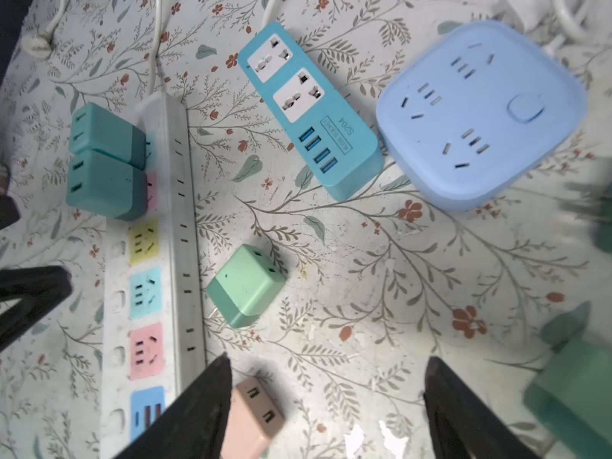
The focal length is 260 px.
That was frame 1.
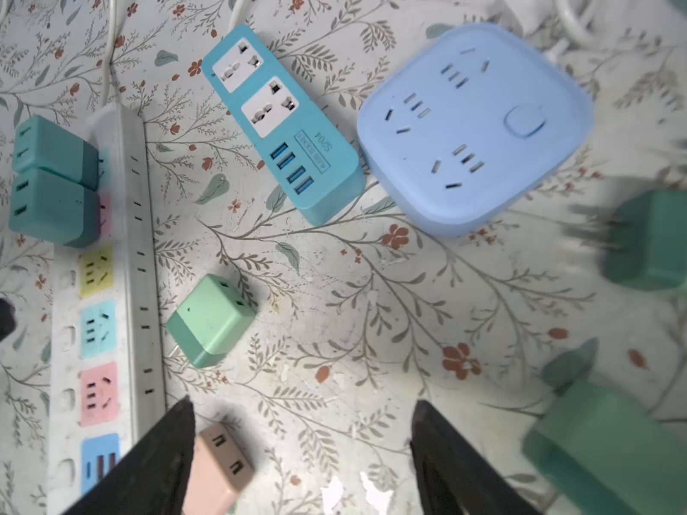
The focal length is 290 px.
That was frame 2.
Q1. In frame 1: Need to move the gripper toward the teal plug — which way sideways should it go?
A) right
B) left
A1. B

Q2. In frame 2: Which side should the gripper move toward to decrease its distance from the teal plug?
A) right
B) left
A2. B

